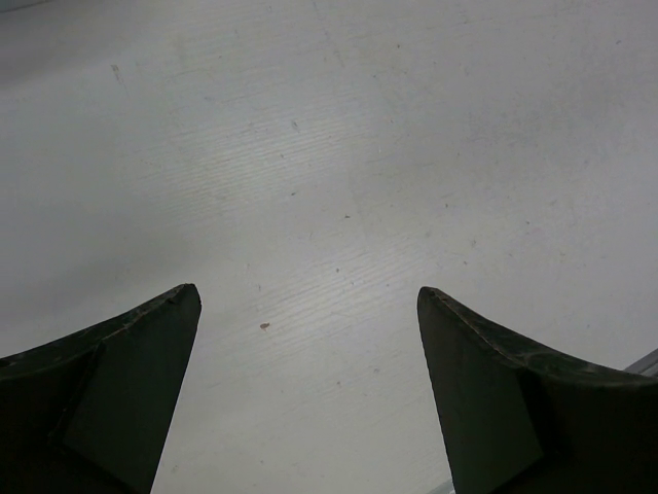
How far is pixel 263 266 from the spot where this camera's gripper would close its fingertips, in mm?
159

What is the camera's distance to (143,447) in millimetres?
106

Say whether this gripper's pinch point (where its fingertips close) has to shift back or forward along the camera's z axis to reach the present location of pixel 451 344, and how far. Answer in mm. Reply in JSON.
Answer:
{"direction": "back", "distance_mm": 37}

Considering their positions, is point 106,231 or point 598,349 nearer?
point 106,231

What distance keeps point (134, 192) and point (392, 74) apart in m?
0.219

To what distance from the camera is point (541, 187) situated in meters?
0.389

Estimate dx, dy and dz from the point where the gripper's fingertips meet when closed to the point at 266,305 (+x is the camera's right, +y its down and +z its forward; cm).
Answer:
(-3.6, 2.4, 15.7)

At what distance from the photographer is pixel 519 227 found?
38.4cm

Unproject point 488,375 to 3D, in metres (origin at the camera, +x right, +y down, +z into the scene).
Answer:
(0.036, 0.027, 0.087)

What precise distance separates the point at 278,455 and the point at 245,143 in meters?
0.242

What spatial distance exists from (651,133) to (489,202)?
0.762 ft

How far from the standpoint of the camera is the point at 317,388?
1.066 ft

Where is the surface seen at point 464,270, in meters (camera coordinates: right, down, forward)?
(0.129, 0.017, 0.365)

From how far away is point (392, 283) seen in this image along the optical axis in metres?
0.341

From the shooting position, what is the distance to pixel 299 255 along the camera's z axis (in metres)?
0.313

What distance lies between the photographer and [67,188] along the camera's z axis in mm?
258

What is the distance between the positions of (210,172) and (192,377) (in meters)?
0.148

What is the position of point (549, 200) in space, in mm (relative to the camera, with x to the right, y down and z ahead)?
(224, -50, 394)

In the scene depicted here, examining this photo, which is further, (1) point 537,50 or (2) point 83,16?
(1) point 537,50

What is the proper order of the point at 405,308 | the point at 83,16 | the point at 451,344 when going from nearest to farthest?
the point at 451,344 < the point at 83,16 < the point at 405,308

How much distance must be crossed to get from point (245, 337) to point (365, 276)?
0.107m

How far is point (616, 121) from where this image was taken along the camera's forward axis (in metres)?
0.417

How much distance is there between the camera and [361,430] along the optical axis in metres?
0.341

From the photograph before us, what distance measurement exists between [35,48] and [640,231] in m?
0.573

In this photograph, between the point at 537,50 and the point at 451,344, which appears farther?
the point at 537,50

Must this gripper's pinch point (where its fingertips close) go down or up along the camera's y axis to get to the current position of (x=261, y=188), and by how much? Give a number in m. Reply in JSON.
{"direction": "up", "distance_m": 0.063}

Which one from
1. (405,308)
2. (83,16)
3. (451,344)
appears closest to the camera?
(451,344)
